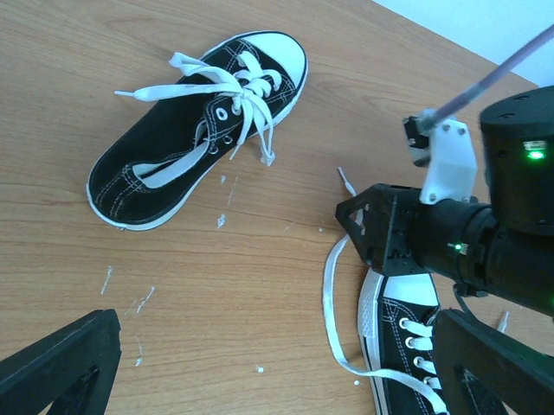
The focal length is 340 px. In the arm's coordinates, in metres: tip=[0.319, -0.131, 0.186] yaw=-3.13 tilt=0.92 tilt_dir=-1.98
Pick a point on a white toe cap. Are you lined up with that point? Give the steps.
White toe cap: at (280, 47)
Going straight down, the gripper lands at: (161, 338)
Error right in the image ≈ 0.070 m
Error up in the image ≈ 0.264 m
Image right, in the arm's axes = (cos(yaw), sin(yaw)) = (cos(-3.13), sin(-3.13)) = (-1.000, -0.012)
Image up, in the arm's axes = (-sin(yaw), cos(yaw)) = (0.012, -1.000)
Move = error right · image right + error up · image up = 0.070 · (-1.000, -0.012) + 0.264 · (0.012, -1.000) = (-0.067, -0.265) m
New position = tip + move = (0.319, -0.131) + (-0.067, -0.265) = (0.252, -0.396) m
Distance to move = √((-0.067)² + (-0.265)²) = 0.273 m
Lined up (within 0.02 m)? 0.273 ≥ 0.02, so no
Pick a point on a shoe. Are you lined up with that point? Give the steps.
Shoe: at (237, 91)
Going straight down, the gripper lands at: (161, 338)
Error right in the image ≈ 0.020 m
Error up in the image ≈ 0.170 m
Image right, in the arm's axes = (cos(yaw), sin(yaw)) = (cos(-3.13), sin(-3.13)) = (-1.000, -0.012)
Image up, in the arm's axes = (-sin(yaw), cos(yaw)) = (0.012, -1.000)
Move = error right · image right + error up · image up = 0.020 · (-1.000, -0.012) + 0.170 · (0.012, -1.000) = (-0.018, -0.170) m
New position = tip + move = (0.319, -0.131) + (-0.018, -0.170) = (0.301, -0.301) m
Distance to move = √((-0.018)² + (-0.170)²) = 0.171 m
Lined up (within 0.02 m)? 0.171 ≥ 0.02, so no
